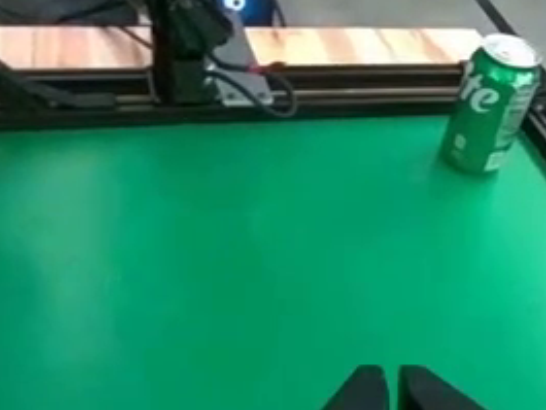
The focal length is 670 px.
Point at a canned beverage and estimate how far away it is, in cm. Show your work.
Position in the image: (501, 75)
Edges: (461, 170), (518, 38)
Apparent size = sqrt((518 - 461)**2 + (170 - 38)**2) = 144 px
Actual size ~ 13.0 cm
Depth = focal length * actual size / apparent size = 670 * 13.0 / 144 = 60.5 cm
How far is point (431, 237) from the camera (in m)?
0.595
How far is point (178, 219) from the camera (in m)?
0.561
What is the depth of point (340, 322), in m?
0.516
